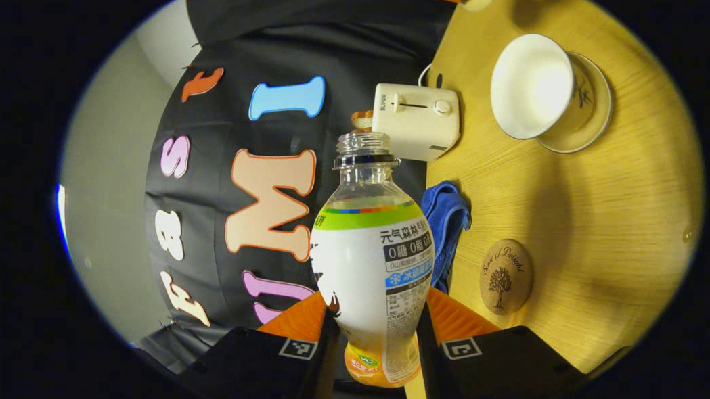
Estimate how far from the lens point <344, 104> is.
around 0.650 m
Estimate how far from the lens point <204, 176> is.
around 0.671 m
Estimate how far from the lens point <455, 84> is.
around 0.386 m
